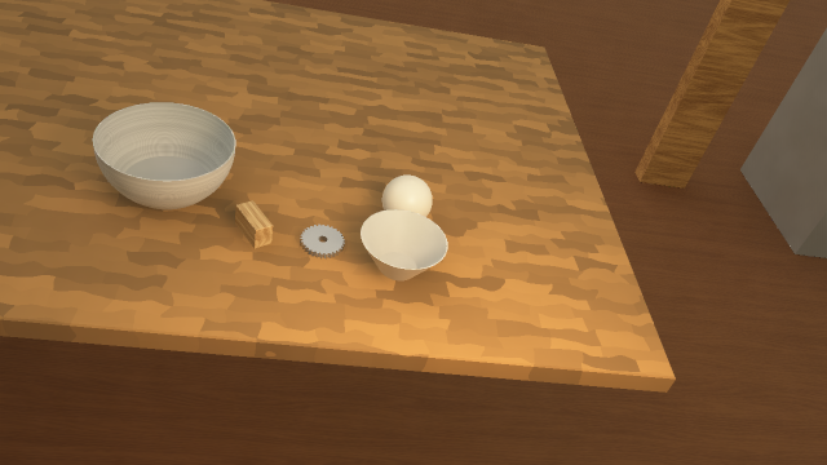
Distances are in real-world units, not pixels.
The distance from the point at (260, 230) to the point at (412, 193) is 198 mm.
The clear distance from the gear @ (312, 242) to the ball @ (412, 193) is 67 mm.
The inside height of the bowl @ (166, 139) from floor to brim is 66 mm.
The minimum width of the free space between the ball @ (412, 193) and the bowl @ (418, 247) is 10 mm.
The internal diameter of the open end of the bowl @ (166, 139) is 163 mm.
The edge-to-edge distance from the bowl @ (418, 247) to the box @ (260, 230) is 106 mm.
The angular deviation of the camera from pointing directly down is 50°.
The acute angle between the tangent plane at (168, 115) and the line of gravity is 9°.
